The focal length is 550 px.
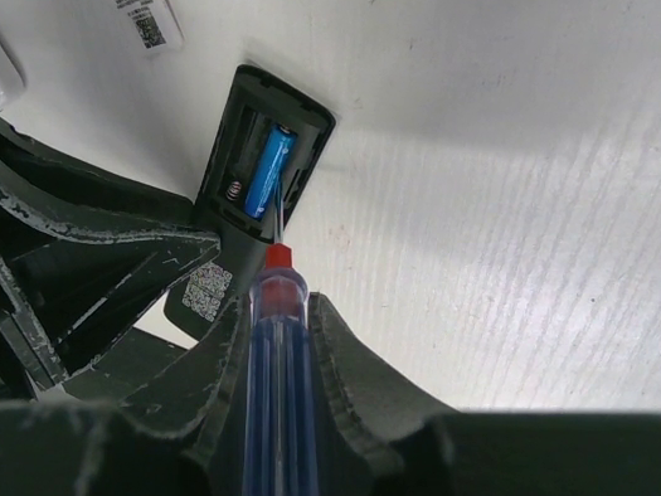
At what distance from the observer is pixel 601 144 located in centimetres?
15.8

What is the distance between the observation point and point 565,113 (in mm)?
157

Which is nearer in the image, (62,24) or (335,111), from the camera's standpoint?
(335,111)

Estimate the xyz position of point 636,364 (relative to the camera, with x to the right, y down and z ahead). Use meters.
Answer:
(0.105, 0.040, 0.196)

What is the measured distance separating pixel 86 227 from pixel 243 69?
0.075 metres

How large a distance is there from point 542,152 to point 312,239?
0.095 m

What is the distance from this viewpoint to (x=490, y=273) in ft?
0.652

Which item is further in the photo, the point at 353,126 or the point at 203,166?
the point at 203,166

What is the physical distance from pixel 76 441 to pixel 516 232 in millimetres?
172

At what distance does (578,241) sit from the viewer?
0.178 meters

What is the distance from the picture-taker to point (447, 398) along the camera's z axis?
0.815 feet

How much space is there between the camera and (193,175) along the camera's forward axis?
0.232m

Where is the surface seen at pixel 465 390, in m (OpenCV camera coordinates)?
(0.057, 0.061, 0.240)

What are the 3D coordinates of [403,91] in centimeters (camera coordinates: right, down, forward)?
(2.3, -4.9, 17.2)

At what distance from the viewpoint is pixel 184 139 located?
22.2cm

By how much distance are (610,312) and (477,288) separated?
0.140 feet

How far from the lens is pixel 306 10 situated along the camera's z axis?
169 millimetres

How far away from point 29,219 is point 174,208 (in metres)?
0.079

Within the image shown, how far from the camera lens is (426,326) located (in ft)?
0.748

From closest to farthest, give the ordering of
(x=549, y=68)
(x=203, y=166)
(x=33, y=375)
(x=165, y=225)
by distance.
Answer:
(x=549, y=68), (x=33, y=375), (x=165, y=225), (x=203, y=166)

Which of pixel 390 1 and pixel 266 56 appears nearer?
pixel 390 1

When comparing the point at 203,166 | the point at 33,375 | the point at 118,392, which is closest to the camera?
the point at 33,375
